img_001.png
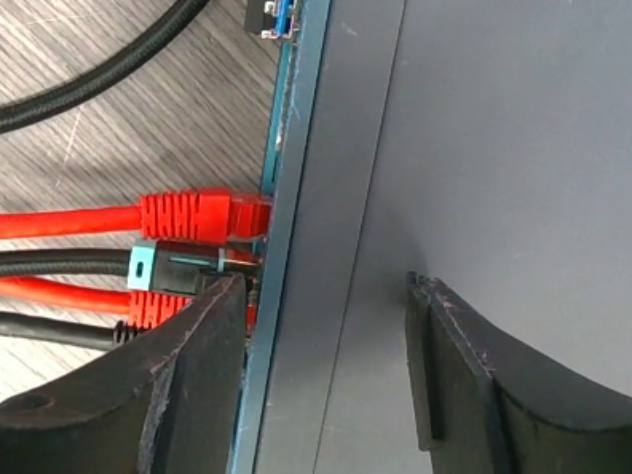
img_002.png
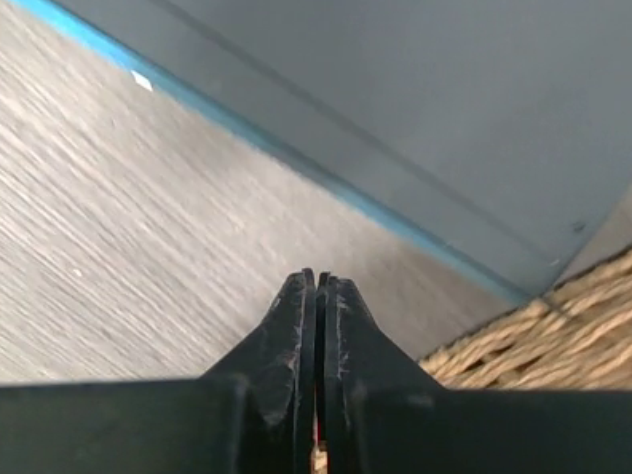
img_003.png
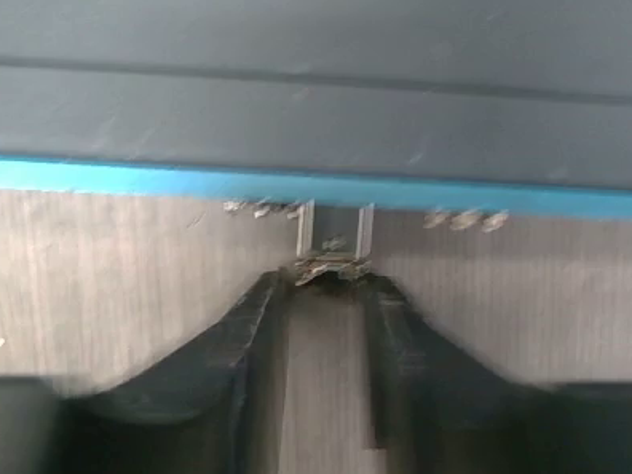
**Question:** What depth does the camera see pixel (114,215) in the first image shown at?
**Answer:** Pixel (114,215) in the first image shown appears at a camera distance of 6.0 inches.

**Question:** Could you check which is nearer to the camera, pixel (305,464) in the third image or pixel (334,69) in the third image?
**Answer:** Between pixel (305,464) in the third image and pixel (334,69) in the third image, the one that comes first in depth is pixel (334,69) in the third image.

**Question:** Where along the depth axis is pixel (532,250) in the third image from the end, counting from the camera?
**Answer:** The camera sees pixel (532,250) in the third image from the end at a depth of 6.0 inches.

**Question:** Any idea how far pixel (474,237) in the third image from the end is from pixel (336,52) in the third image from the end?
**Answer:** Taking depth into account, pixel (474,237) in the third image from the end and pixel (336,52) in the third image from the end are 2.2 inches apart.

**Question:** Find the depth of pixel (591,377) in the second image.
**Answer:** Looking through the camera, pixel (591,377) in the second image is about 8.9 inches away.

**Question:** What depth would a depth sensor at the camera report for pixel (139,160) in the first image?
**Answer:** Along the camera's viewing axis, pixel (139,160) in the first image is 6.8 inches out.

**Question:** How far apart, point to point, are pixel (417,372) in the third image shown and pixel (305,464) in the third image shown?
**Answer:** The vector from pixel (417,372) in the third image shown to pixel (305,464) in the third image shown has a length of 3.6 inches.

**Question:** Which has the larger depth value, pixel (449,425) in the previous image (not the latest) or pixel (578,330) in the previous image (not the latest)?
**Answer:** Between pixel (578,330) in the previous image (not the latest) and pixel (449,425) in the previous image (not the latest), the one that lies farther from the camera is pixel (578,330) in the previous image (not the latest).

